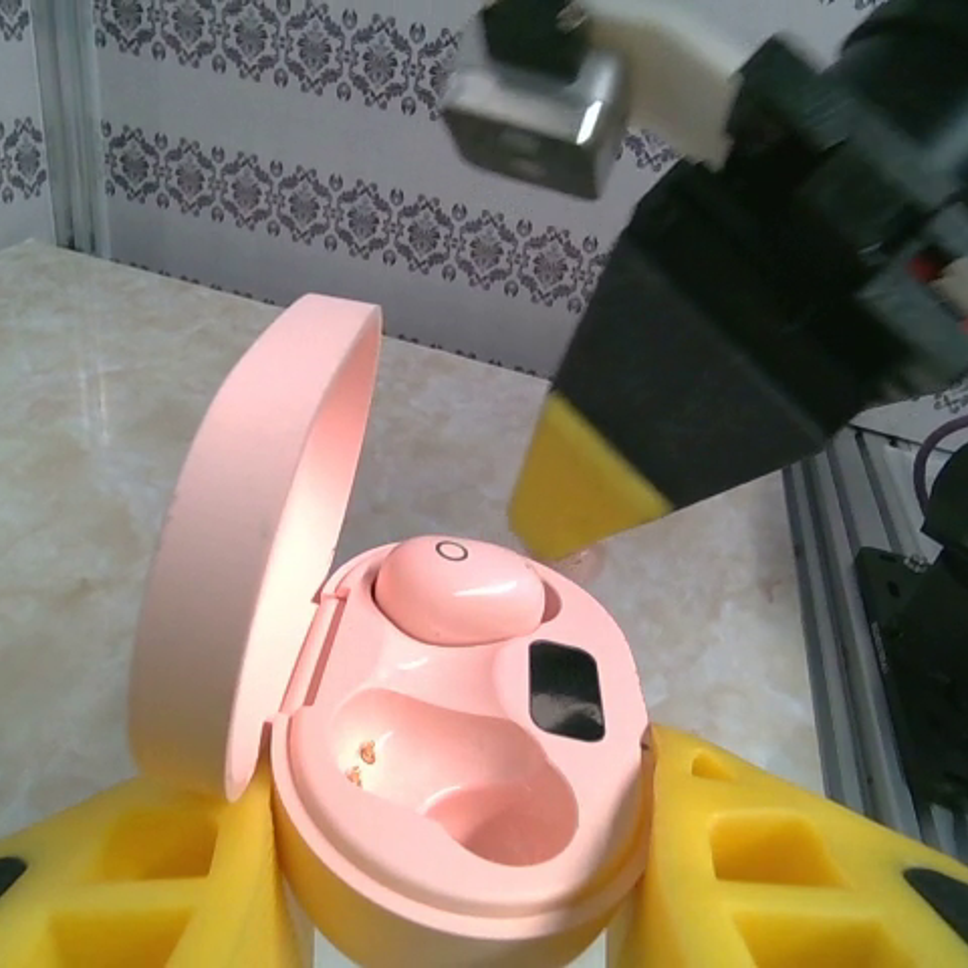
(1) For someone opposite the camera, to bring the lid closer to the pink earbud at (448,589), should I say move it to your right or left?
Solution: Left.
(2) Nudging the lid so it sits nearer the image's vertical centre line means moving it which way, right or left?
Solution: Right.
